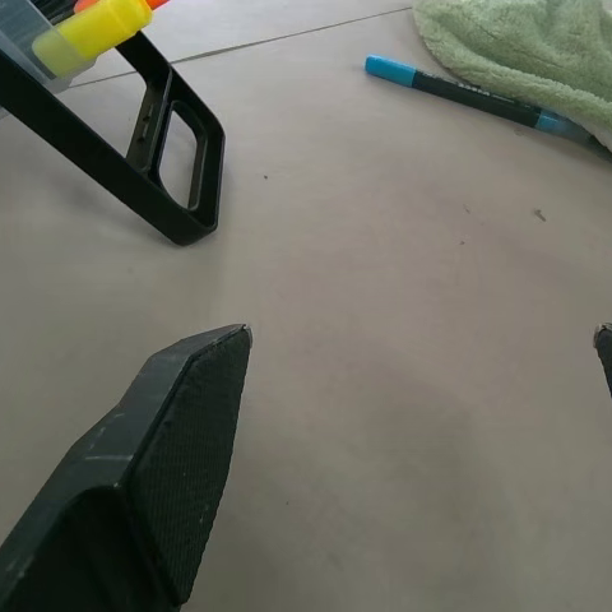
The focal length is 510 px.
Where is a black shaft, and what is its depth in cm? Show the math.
Location: (517, 111)
Opposite edges: (413, 79), (537, 118)
Apparent size = √((537 − 413)² + (118 − 79)²) = 130 px
Physical size ≈ 7.5 cm
Depth = focal length × physical size ÷ apparent size = 510 × 7.5 ÷ 130 = 29.4 cm
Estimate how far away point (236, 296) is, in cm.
16.8
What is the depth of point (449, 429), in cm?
15.0
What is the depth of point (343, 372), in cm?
15.6
